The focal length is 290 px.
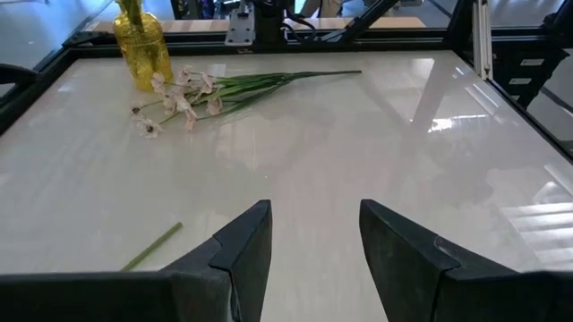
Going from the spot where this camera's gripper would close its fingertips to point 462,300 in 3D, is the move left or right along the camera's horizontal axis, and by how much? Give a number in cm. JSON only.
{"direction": "right", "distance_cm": 2.1}

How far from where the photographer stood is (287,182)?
328mm

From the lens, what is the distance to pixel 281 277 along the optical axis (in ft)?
0.82

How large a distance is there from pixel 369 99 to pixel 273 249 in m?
0.29

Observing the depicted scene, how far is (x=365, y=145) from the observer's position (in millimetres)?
374

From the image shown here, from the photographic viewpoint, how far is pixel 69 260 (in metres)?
0.26

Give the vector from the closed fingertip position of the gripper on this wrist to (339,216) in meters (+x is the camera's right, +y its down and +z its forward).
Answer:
(0.041, 0.035, 0.187)

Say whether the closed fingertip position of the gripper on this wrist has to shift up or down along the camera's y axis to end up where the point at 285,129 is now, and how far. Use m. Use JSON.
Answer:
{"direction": "up", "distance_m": 0.066}

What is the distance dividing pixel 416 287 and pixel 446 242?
0.01 m

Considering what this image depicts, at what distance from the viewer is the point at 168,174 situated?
1.094 ft

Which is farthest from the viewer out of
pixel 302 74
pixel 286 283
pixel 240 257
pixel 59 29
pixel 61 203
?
pixel 59 29

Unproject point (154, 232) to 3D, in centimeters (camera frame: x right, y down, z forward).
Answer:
(-13.1, 6.7, 28.0)

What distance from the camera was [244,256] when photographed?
67 millimetres

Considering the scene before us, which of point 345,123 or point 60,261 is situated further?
point 345,123

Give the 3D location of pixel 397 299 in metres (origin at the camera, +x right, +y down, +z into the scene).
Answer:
(0.029, 0.036, 0.077)

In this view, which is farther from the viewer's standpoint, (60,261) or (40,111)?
(40,111)

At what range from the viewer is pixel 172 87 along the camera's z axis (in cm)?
46.0

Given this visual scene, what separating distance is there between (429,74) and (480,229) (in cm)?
31.9

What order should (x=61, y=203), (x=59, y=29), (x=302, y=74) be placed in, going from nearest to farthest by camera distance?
(x=61, y=203), (x=302, y=74), (x=59, y=29)

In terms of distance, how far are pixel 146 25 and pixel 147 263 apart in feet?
1.09

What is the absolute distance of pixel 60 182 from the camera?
322 mm

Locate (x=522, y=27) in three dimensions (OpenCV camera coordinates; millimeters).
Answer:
(494, -289, 607)

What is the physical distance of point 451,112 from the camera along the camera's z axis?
0.43 metres

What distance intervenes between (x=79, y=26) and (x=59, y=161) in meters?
3.06

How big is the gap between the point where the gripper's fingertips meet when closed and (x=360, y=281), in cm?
17.0

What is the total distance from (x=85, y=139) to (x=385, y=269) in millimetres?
415
